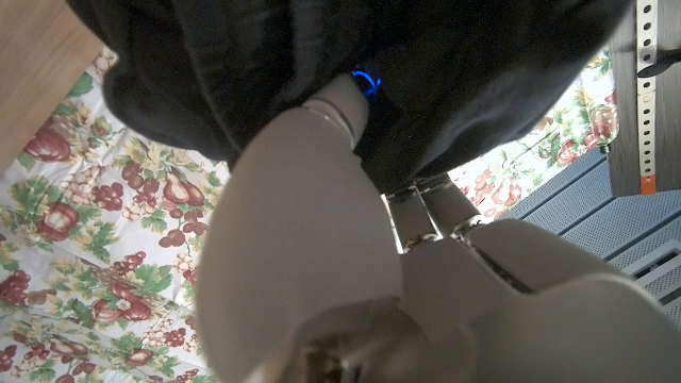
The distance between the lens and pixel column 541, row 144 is 60.5 centimeters.
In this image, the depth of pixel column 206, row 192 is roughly 51.8 centimeters.
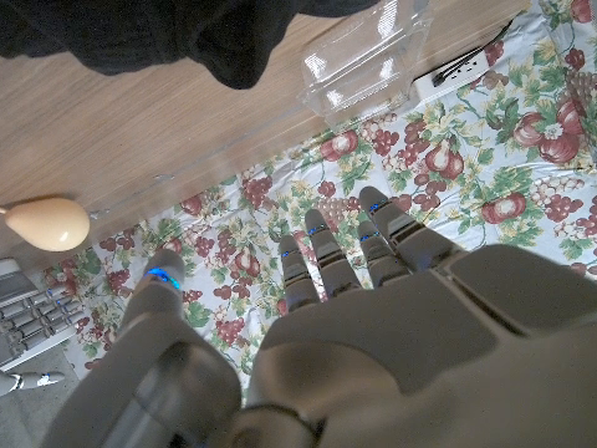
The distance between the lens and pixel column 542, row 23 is 59.9 centimeters.
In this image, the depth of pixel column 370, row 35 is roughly 32.8 centimeters.
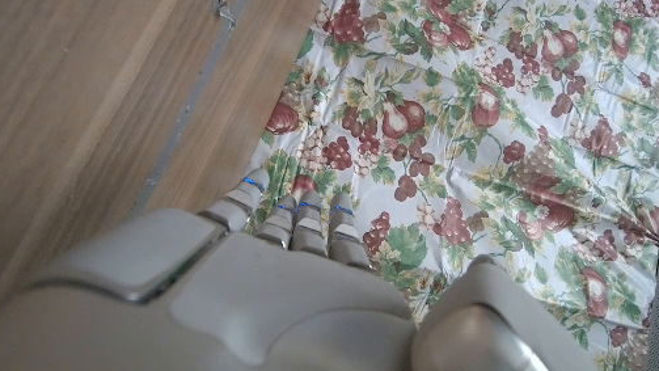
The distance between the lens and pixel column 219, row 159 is 38.3 centimeters.
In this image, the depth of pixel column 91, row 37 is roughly 15.3 centimeters.
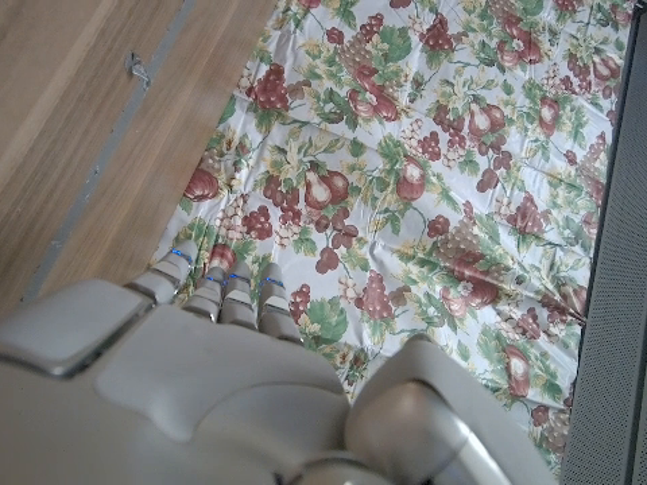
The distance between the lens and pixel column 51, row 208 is 19.2 centimeters.
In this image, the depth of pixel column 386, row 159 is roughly 59.8 centimeters.
